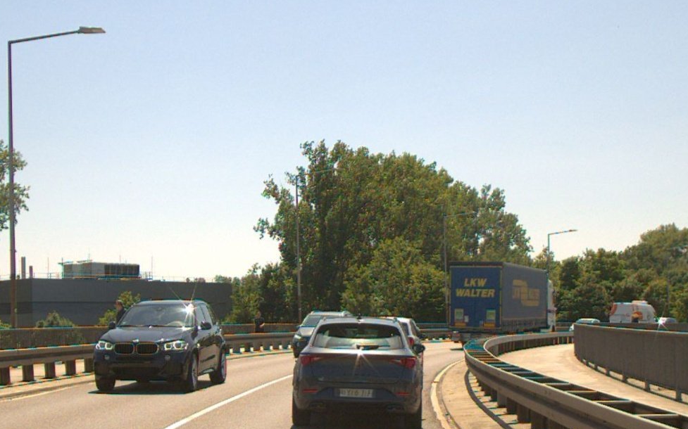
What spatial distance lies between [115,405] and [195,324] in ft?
17.8

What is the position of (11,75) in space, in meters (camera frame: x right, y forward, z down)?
(-8.95, 30.41, -3.58)

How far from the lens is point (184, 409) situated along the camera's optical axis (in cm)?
1797

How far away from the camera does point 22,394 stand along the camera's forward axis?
1993 cm

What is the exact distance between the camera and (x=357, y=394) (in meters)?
14.0

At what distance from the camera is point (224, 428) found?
49.0ft

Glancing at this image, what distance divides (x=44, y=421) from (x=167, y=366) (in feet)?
21.1

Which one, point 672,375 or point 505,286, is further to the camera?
point 505,286

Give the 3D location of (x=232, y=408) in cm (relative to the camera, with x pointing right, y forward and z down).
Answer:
(-181, 1828, 301)

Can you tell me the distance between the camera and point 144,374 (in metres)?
21.9

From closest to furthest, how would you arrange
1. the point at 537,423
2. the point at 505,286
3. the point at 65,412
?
the point at 537,423 < the point at 65,412 < the point at 505,286

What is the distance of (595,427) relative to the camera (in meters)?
9.29

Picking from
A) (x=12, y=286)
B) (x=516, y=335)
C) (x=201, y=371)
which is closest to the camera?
(x=201, y=371)

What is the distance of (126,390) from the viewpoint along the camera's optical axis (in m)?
22.5

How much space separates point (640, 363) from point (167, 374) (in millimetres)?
8827

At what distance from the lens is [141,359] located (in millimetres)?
21957

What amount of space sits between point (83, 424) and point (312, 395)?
3.31 metres

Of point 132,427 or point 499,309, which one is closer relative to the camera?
point 132,427

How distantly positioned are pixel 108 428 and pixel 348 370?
10.8 ft

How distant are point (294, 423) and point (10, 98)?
1872cm

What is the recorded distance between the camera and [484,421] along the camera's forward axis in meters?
15.6

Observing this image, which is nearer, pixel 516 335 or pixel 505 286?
pixel 516 335

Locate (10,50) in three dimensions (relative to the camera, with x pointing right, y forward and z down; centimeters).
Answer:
(-897, 3043, -420)
